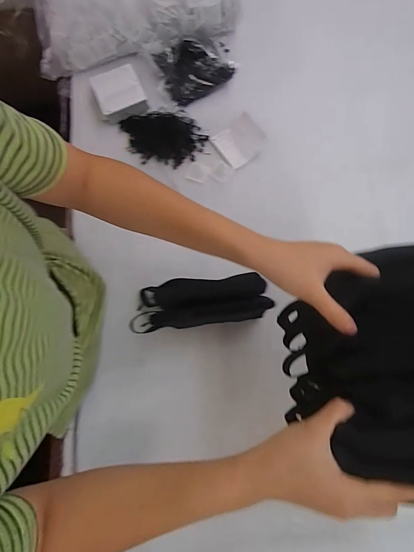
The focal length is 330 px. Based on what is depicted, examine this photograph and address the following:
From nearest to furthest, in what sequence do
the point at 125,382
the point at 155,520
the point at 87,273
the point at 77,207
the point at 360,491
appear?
1. the point at 360,491
2. the point at 155,520
3. the point at 77,207
4. the point at 87,273
5. the point at 125,382

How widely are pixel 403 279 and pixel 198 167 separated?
0.470 m

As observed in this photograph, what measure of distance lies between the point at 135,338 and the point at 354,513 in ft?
1.373

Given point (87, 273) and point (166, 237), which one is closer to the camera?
point (166, 237)

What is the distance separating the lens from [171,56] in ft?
2.168

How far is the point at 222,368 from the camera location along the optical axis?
1.942ft

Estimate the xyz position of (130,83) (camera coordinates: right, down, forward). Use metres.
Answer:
(-0.157, -0.410, 0.676)

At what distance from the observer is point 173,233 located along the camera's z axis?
0.369 meters

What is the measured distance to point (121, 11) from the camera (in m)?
0.669

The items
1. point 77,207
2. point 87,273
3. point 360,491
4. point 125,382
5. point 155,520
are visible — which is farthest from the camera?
point 125,382

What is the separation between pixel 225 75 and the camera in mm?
652

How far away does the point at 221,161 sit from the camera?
0.661 metres

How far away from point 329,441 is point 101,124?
709mm

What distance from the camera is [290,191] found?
2.642 feet

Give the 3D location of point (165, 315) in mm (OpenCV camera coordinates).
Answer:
(-60, 57, 547)

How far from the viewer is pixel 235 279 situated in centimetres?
54.4

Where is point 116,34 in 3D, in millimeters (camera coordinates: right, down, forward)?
(-190, -518, 669)

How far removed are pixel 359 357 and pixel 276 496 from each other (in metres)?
0.142

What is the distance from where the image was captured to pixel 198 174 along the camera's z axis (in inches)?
26.52

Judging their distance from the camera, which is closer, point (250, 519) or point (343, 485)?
point (343, 485)

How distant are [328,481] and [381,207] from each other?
0.613m

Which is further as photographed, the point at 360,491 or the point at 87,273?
the point at 87,273

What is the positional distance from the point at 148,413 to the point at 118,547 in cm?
22.2
